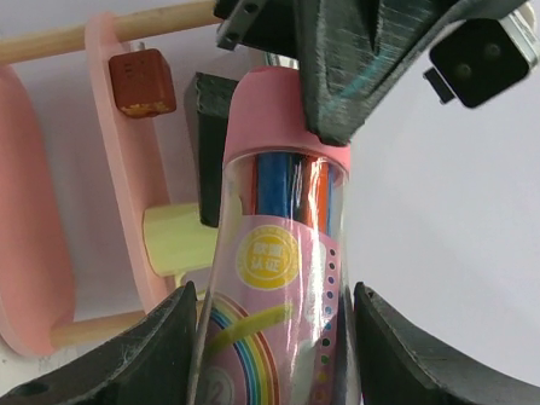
By what amount is the point at <431, 314> deeper than the point at <265, 312> (centimeters)? Answer in JSON.
=> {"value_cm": 58.6}
By what amount is the point at <384, 149> deeper than the point at <151, 283> (centimeters)? Answer in JSON.
=> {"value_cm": 16.9}
By what amount is the point at <498, 283> deeper than the point at <155, 347> (centimeters)? Answer in JSON.
=> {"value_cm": 60.8}
Check whether the distance from the camera to the point at <318, 146> exceeds 6 cm. Answer in JSON.
=> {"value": true}
Quick check: how far is the point at <384, 149> from the point at <155, 347> (centimeters)? Answer in JSON.
=> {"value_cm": 64.0}
